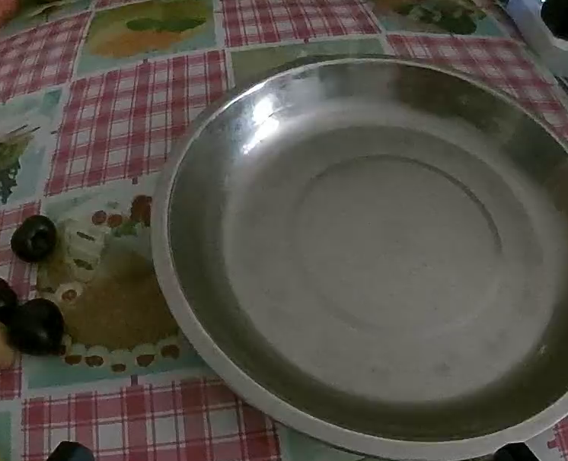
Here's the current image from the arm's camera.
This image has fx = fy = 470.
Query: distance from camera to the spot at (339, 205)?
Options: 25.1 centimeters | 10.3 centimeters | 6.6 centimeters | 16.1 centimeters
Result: 25.1 centimeters
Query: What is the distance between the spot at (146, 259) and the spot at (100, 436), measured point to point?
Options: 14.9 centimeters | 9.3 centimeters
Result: 9.3 centimeters
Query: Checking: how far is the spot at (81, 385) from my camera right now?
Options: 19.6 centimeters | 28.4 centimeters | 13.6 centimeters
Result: 19.6 centimeters
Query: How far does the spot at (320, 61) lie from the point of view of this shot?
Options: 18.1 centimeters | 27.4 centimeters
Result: 27.4 centimeters
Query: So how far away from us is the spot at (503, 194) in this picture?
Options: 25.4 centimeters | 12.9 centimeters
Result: 25.4 centimeters
